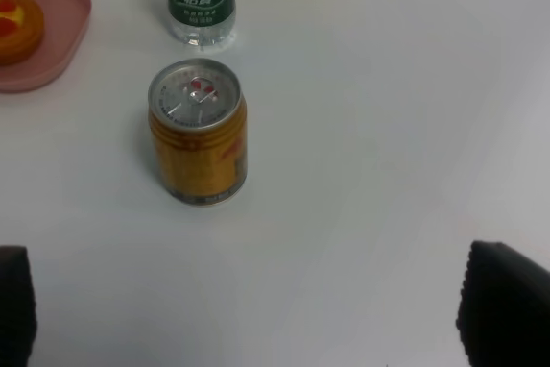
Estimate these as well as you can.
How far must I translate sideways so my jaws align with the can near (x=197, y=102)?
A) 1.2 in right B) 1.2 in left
B
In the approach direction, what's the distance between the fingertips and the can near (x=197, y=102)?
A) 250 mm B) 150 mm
A
